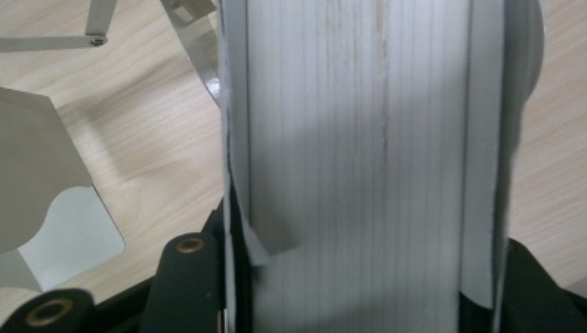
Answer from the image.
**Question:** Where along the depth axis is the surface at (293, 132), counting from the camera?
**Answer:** The surface at (293, 132) sits about 0.062m away.

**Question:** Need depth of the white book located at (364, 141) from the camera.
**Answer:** Estimated at 0.062m.

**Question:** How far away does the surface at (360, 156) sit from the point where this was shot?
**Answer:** Maybe 0.062m.

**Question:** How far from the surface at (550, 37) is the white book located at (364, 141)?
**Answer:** Just about 0.309m.

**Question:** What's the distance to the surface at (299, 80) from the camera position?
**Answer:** The camera is 0.061m from the surface at (299, 80).

